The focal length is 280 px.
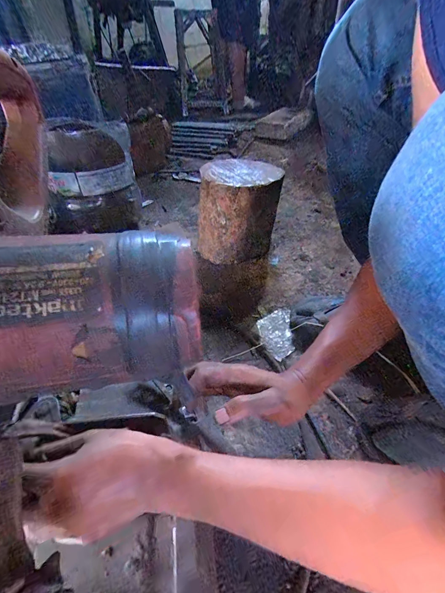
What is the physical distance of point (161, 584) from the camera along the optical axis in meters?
0.251

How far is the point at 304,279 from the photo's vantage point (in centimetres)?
67.9

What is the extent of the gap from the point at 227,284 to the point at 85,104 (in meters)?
0.613

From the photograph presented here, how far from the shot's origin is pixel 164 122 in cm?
122.2

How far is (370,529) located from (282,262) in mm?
600

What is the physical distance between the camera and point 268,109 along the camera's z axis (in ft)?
6.759

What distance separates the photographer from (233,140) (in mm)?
1451

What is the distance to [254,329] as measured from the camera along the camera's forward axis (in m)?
0.546

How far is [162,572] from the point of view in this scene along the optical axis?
256 millimetres

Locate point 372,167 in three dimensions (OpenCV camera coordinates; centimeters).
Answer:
(19.6, -16.9, 37.6)

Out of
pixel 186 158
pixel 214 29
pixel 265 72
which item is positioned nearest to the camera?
pixel 186 158

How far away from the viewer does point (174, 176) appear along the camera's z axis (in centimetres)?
117.6

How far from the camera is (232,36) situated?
1962mm

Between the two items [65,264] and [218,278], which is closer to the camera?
[65,264]

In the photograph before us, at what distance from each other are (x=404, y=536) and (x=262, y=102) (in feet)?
7.942

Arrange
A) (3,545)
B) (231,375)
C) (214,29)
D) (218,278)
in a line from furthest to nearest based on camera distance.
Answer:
1. (214,29)
2. (218,278)
3. (231,375)
4. (3,545)

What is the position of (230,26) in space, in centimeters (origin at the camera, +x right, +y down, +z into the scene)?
(4.9, -173.6, 186.1)

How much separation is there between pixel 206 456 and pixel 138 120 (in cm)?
125.1

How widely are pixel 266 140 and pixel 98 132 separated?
981 mm

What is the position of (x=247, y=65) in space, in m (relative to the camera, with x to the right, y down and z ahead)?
(0.180, -1.690, 2.112)

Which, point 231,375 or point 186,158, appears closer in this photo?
point 231,375

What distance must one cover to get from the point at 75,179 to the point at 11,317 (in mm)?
662

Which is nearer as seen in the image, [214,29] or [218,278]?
[218,278]
